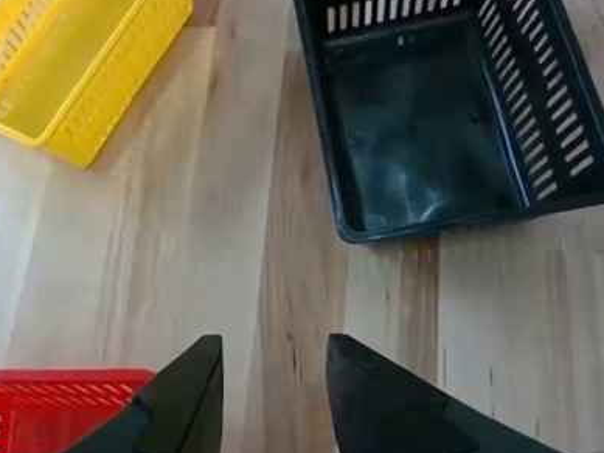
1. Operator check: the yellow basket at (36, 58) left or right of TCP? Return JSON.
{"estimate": "left"}
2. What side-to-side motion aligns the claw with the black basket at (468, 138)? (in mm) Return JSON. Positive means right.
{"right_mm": 113}
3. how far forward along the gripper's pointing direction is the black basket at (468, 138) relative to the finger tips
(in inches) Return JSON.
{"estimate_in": 7.0}
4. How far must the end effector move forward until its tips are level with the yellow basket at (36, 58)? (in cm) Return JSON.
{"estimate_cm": 26.2}
